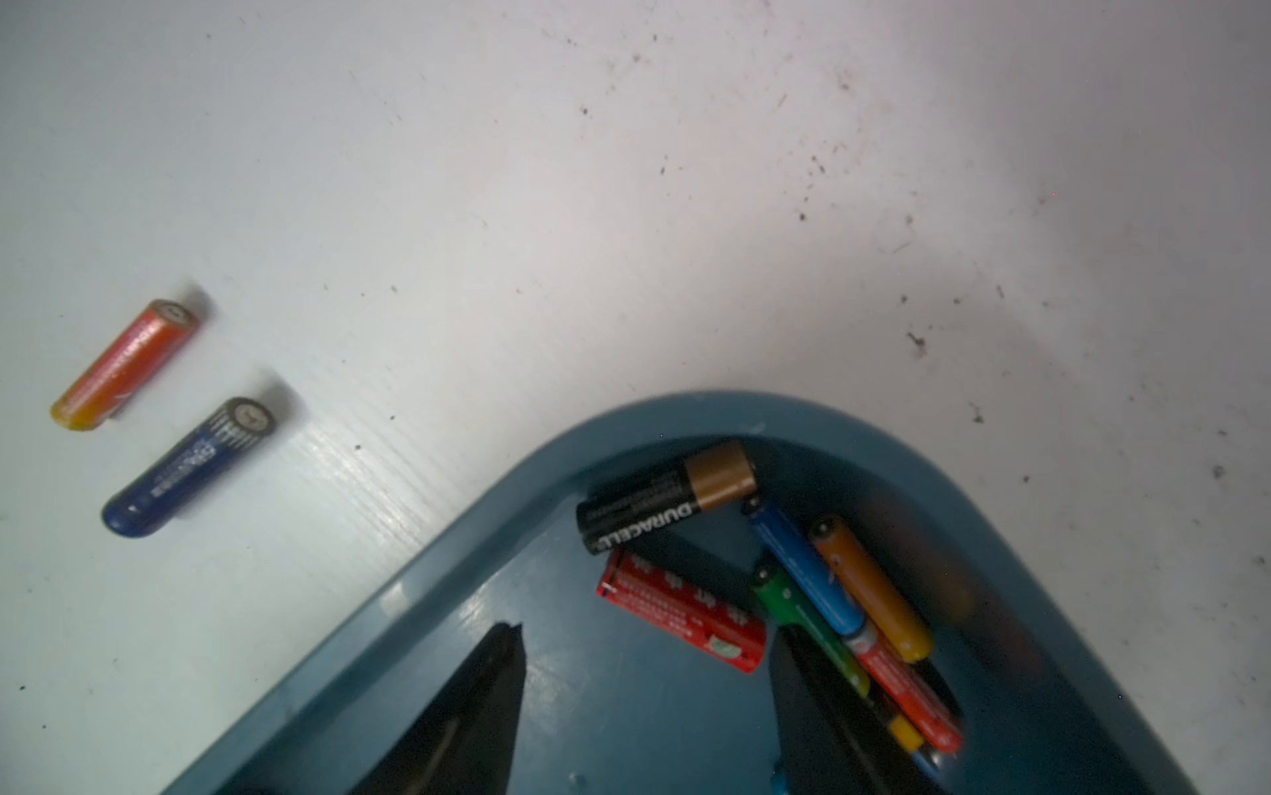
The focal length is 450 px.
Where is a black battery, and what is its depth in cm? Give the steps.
Pixel: (664, 498)
Edges: (577, 528), (751, 462)
Span in the image = √((751 - 577)² + (528 - 462)²) = 186 px
True span ≈ 4.9 cm
Depth = focal length · true span / span in the image = 450 · 4.9 / 186 = 11.9 cm
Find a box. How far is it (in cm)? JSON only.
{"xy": [439, 550], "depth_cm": 6.5}
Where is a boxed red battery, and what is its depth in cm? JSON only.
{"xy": [680, 613], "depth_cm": 12.1}
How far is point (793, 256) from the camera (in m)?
0.120
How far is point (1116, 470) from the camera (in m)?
0.126
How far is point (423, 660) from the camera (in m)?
0.133
